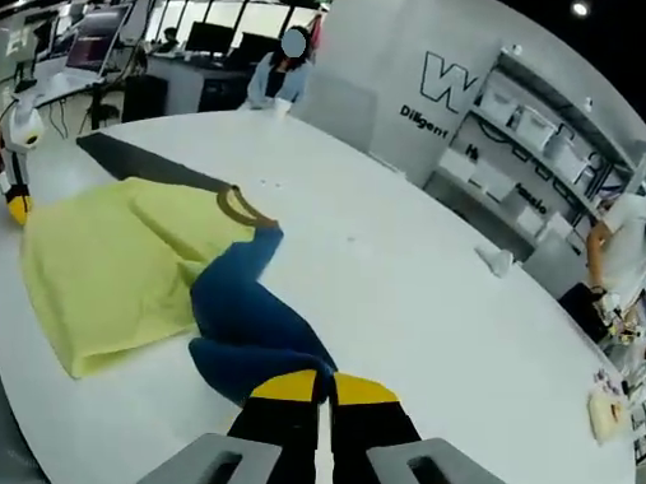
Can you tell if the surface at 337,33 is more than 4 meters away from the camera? Nope
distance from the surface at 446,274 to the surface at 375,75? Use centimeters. Straight line: 236.9 centimeters.
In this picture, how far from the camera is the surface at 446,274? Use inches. Close to 22.6 inches.
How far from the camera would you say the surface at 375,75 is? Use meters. It's roughly 2.221 meters from the lens.
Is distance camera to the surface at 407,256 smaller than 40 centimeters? Nope
